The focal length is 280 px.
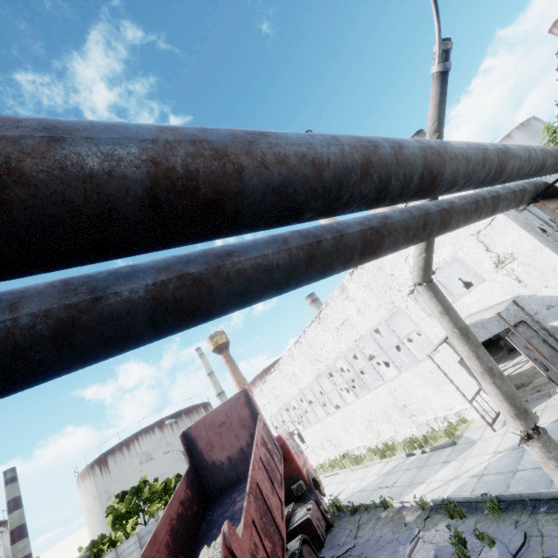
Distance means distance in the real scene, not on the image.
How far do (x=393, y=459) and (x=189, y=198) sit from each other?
15.6m

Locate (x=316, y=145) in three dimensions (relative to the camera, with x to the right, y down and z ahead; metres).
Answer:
(0.23, -0.80, 1.67)

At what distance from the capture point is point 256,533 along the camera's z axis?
544cm

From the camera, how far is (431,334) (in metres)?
11.7

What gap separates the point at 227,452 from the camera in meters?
10.2

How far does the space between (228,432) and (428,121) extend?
36.6 ft

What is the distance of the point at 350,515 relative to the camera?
34.9 ft

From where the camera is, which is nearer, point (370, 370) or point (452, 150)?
point (452, 150)

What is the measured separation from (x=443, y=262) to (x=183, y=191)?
11.5 metres

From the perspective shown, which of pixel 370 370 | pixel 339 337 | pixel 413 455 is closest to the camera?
pixel 413 455

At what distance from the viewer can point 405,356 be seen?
20.7 m

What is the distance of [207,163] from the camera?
1.24 meters

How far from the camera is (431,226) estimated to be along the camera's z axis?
13.0 feet

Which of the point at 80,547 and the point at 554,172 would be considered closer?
the point at 554,172

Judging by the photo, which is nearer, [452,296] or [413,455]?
[452,296]

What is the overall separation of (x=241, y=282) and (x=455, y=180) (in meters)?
2.44

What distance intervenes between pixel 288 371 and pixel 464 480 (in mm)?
14671

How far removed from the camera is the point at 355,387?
25.8m

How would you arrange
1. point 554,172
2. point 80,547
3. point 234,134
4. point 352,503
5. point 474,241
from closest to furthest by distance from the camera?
point 234,134 → point 554,172 → point 474,241 → point 352,503 → point 80,547

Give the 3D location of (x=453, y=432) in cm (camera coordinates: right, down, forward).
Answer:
(686, 600, 1095)

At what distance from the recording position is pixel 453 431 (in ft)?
36.8

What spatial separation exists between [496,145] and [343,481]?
1672 centimetres

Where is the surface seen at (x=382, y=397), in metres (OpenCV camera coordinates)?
(5.48, 6.27, 14.80)
